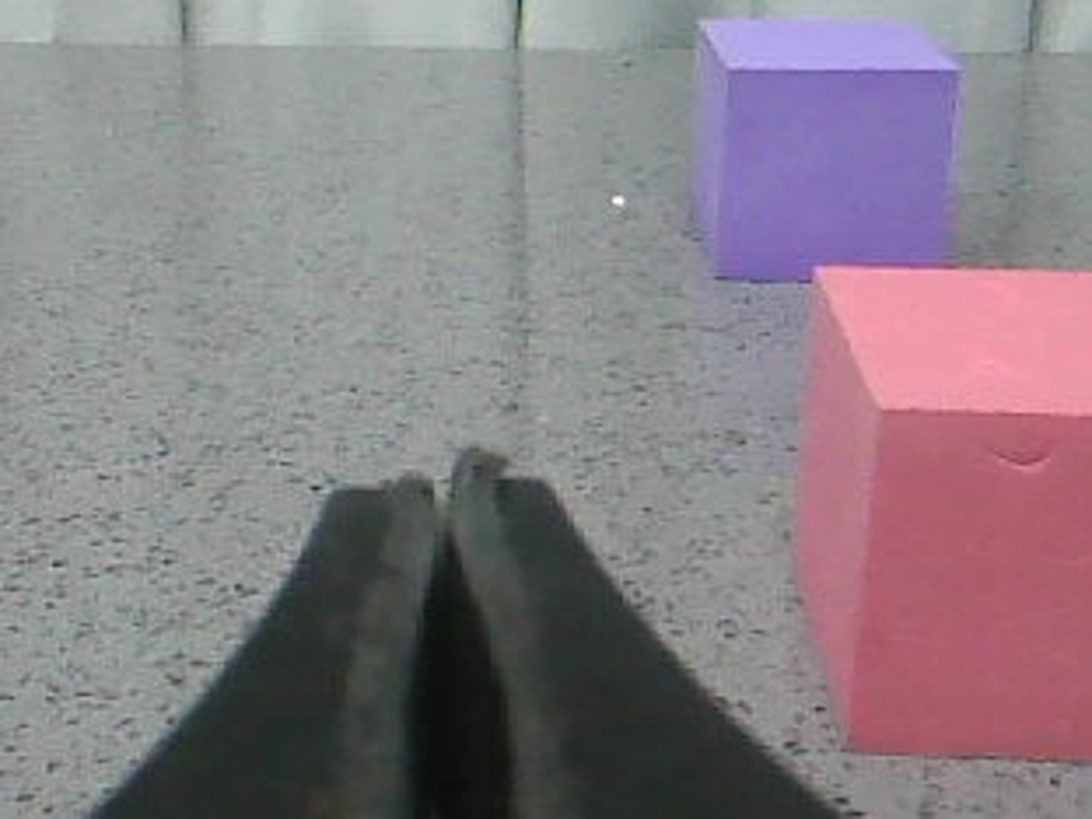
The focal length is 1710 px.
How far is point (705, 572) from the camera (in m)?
0.324
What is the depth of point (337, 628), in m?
0.096
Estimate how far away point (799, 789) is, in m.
0.079
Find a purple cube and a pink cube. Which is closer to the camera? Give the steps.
Purple cube: at (827, 117), depth: about 45.3 cm
Pink cube: at (1037, 453), depth: about 25.3 cm
Comparison: 25.3 < 45.3
Closer: pink cube
